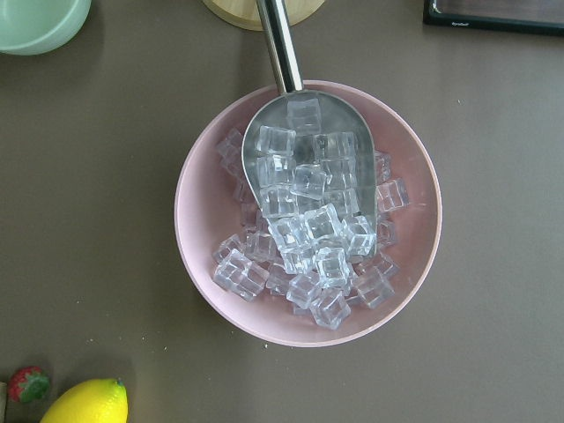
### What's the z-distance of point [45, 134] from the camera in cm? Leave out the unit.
40.4

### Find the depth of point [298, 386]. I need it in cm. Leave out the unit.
39.5

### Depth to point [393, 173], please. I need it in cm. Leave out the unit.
35.1

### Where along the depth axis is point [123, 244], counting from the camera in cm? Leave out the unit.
40.0

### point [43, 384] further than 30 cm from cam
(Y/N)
Y.

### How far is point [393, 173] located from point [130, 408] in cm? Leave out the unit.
33.4

